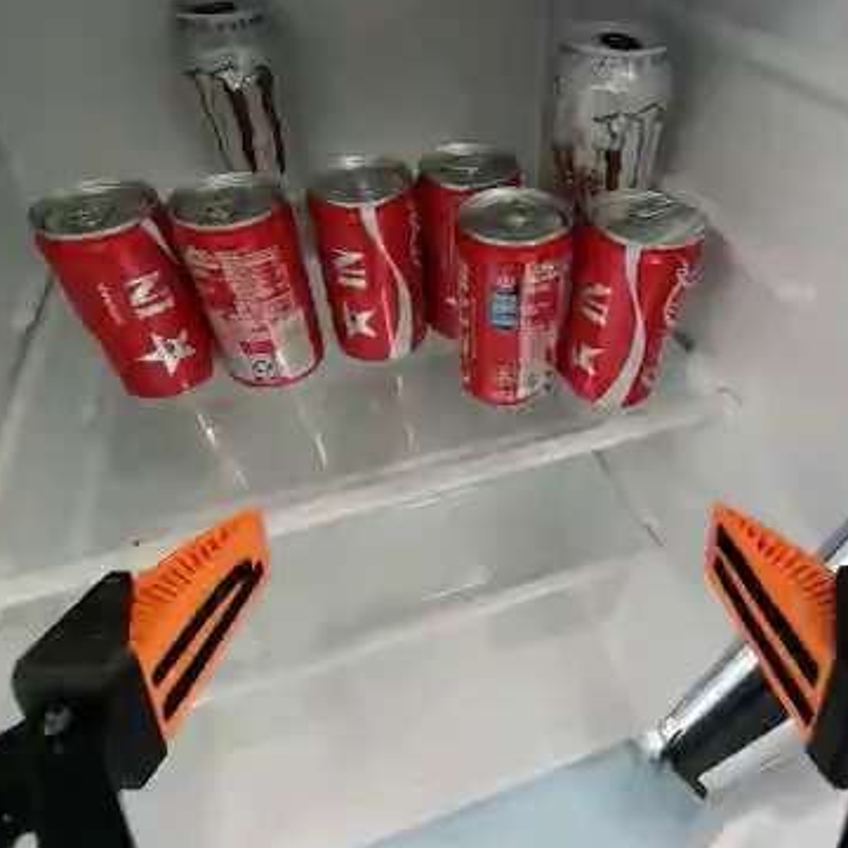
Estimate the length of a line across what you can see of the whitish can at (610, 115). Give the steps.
Real size ≈ 5.7 cm
Edges: (555, 112), (665, 119)
Size in pixels = √((665 - 555)² + (119 - 112)²) = 110 px
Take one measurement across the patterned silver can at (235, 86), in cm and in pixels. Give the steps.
Real size ≈ 4.4 cm
Edges: (195, 94), (274, 80)
Size in pixels = √((274 - 195)² + (94 - 80)²) = 80 px
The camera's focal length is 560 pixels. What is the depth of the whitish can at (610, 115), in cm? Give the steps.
Distance from the camera = focal length · real size / size in pixels = 560 · 5.7 / 110 = 29.0 cm
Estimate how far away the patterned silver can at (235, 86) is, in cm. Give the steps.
Distance from the camera = focal length · real size / size in pixels = 560 · 4.4 / 80 = 30.8 cm
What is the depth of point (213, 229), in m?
0.25
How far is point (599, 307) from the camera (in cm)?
27.4
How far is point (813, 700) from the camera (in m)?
0.12
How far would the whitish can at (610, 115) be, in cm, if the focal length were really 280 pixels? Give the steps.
Distance from the camera = focal length · real size / size in pixels = 280 · 5.7 / 110 = 14.5 cm
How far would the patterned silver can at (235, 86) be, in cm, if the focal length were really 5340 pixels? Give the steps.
Distance from the camera = focal length · real size / size in pixels = 5340 · 4.4 / 80 = 293.7 cm
